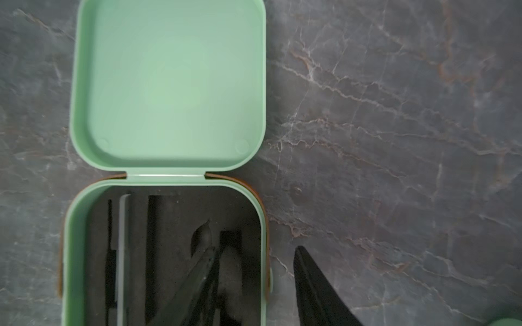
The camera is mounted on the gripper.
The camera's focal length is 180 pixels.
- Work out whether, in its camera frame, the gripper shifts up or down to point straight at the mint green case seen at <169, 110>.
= up
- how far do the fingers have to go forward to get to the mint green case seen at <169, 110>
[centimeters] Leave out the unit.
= 4.8
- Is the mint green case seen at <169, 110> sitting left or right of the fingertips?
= left
